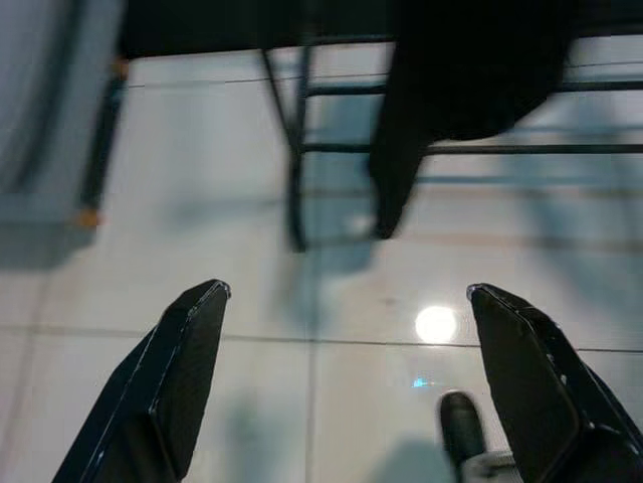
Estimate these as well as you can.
Please report the distance between the lens and pixel 155,181. (in cm) Leave out the unit. 82.6
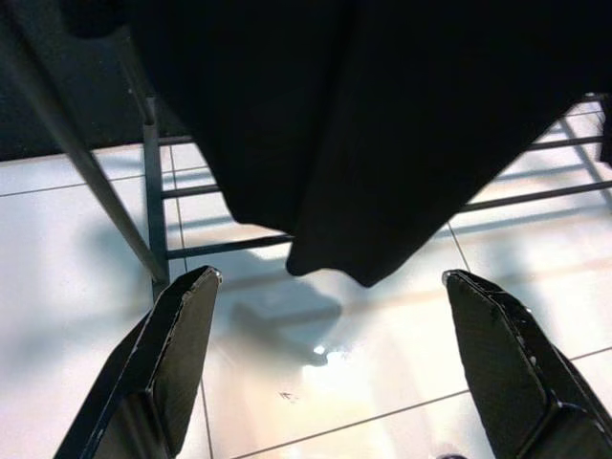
Please report the distance between the lens and pixel 404,303. (in cm) Leave out the unit. 76.0
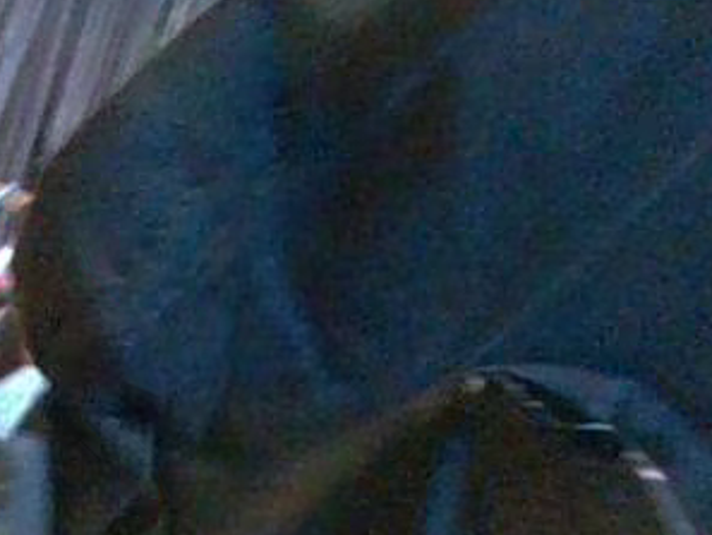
Please report the distance between the lens and pixel 511,416. (in cm) Leave out the unit. 10.1
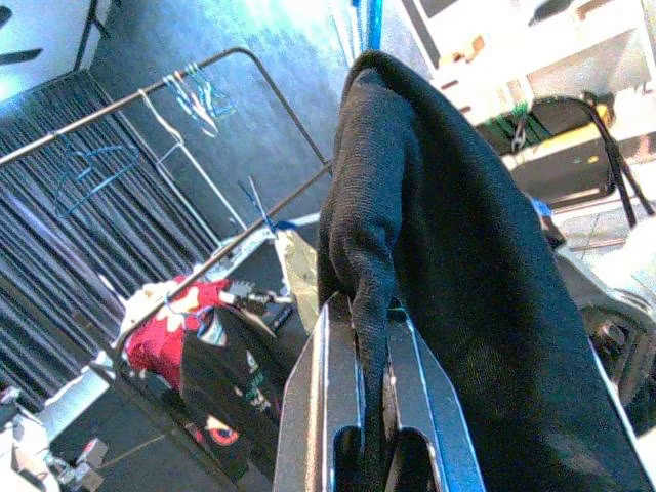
Please report the distance between the lens and pixel 379,131. (in cm) Leave out the unit. 10.5
